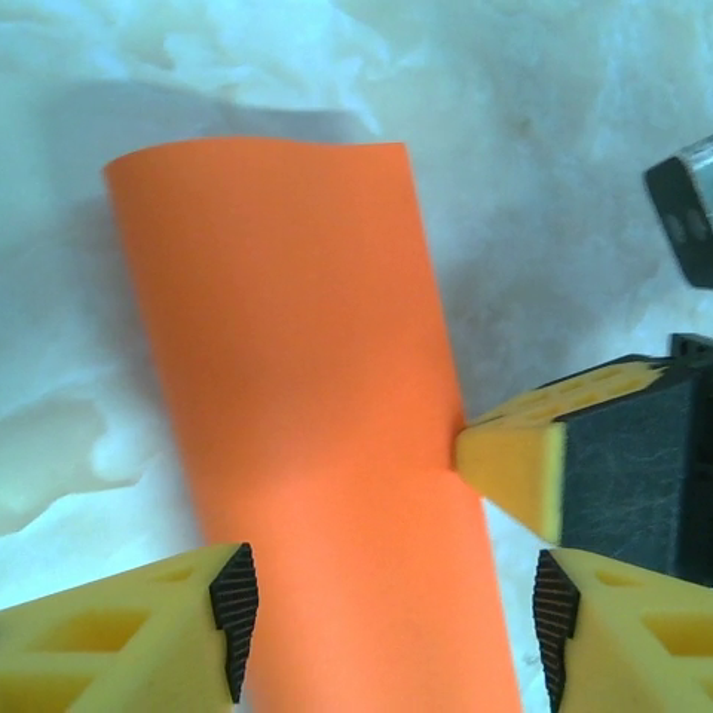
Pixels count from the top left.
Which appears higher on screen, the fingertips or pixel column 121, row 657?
the fingertips
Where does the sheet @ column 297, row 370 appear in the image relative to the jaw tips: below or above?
above
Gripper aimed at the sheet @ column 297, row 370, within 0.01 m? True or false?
false
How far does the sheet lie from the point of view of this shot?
0.154 m
